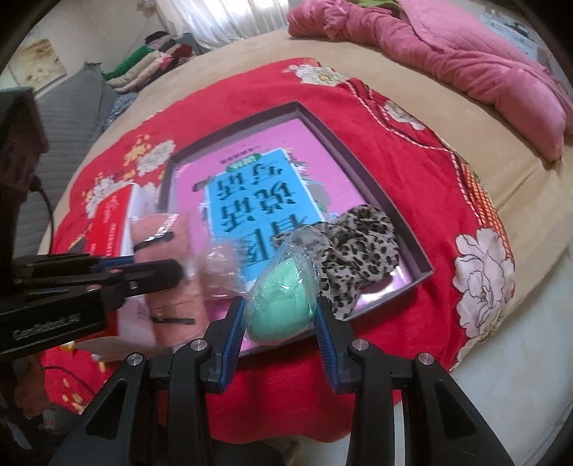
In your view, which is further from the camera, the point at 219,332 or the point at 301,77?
the point at 301,77

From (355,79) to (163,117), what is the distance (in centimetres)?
50.6

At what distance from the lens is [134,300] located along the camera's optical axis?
0.497 ft

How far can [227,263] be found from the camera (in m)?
0.177

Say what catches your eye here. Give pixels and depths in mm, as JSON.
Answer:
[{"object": "leopard-print cloth", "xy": [358, 247], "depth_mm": 161}, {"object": "green soft ball", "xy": [279, 290], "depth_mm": 111}]

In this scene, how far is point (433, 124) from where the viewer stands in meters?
0.248

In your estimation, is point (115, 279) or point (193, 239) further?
point (193, 239)

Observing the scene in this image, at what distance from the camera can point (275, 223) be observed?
0.726 feet

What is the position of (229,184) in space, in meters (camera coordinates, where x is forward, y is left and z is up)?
(0.269, 0.067, 0.078)

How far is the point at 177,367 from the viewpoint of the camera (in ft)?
0.208

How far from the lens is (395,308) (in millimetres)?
156

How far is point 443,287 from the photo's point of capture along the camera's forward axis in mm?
148

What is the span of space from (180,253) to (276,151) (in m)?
0.202

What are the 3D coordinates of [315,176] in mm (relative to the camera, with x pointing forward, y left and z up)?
(240, -38, 78)

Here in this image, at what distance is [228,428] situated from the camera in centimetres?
15.0

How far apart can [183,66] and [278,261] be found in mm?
1719

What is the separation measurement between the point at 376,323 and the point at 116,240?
0.237 metres

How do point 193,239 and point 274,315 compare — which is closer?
point 274,315
